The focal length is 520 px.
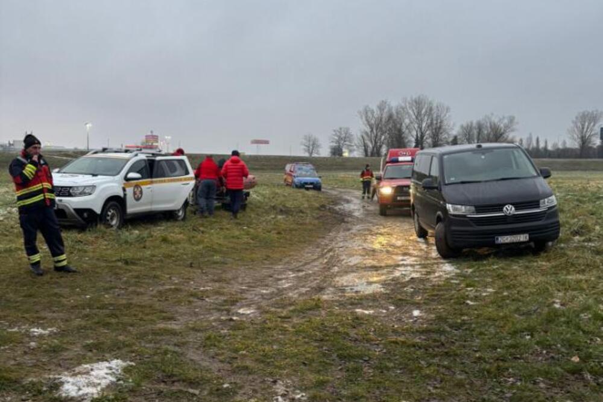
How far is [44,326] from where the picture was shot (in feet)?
17.0

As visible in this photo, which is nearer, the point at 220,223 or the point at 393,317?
the point at 393,317

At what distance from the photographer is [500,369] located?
4.16 meters

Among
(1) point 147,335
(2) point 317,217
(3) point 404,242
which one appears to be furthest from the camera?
(2) point 317,217

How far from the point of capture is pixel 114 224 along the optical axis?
37.6ft

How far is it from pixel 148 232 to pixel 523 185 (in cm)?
754

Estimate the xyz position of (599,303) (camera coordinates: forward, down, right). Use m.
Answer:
(5.44, 1.07, 3.11)

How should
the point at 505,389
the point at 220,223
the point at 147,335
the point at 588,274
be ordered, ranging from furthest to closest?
the point at 220,223
the point at 588,274
the point at 147,335
the point at 505,389

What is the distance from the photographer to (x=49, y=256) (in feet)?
28.0

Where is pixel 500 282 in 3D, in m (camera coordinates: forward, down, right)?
(6.78, 1.06, 2.60)

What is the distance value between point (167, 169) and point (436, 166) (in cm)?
699

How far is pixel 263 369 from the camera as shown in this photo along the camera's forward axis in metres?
4.23

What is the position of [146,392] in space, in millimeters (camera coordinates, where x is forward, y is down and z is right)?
(3750, 1382, -1121)

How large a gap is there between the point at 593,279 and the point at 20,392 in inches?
245

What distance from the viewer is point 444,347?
4727 mm

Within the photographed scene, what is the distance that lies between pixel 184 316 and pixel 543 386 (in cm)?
364

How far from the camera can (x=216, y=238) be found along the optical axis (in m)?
11.4

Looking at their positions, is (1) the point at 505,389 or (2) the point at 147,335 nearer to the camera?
(1) the point at 505,389

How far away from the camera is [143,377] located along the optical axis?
400 centimetres

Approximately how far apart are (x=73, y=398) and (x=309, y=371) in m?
1.75

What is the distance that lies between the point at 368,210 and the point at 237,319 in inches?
562

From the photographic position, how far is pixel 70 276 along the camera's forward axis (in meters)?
7.38

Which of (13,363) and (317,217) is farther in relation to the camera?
(317,217)
